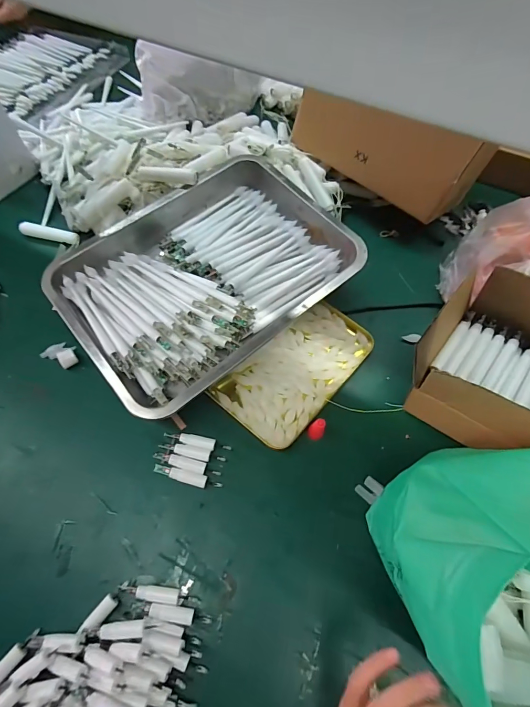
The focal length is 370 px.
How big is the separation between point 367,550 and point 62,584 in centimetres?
30.7

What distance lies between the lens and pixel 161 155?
57.5cm

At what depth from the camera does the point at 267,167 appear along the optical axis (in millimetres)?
551

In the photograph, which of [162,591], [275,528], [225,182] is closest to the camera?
[162,591]

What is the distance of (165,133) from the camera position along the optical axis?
0.70 m

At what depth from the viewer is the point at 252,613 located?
14.44 inches

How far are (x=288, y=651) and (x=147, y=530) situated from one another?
0.589ft

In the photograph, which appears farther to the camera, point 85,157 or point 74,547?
point 85,157

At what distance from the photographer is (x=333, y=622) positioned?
0.36 m

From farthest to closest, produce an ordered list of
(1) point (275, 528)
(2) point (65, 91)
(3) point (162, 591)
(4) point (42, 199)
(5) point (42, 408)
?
(2) point (65, 91) → (4) point (42, 199) → (5) point (42, 408) → (1) point (275, 528) → (3) point (162, 591)

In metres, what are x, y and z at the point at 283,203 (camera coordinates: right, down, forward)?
(0.027, -0.221, 0.547)

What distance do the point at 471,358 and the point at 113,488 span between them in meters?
0.42

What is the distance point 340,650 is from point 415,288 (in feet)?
1.47

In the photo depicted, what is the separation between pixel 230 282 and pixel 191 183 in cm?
16.7

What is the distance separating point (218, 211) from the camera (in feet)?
1.83

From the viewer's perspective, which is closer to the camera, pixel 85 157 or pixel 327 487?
pixel 327 487

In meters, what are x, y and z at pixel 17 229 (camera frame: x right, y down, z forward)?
(-0.396, -0.197, 0.596)

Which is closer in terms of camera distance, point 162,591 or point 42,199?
point 162,591

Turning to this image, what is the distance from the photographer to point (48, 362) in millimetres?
482

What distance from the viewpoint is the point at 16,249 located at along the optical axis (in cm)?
57.9

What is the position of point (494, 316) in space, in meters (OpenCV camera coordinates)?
(0.270, -0.043, 0.438)

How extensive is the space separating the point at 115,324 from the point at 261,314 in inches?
7.03

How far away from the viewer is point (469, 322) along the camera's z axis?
44.1 cm
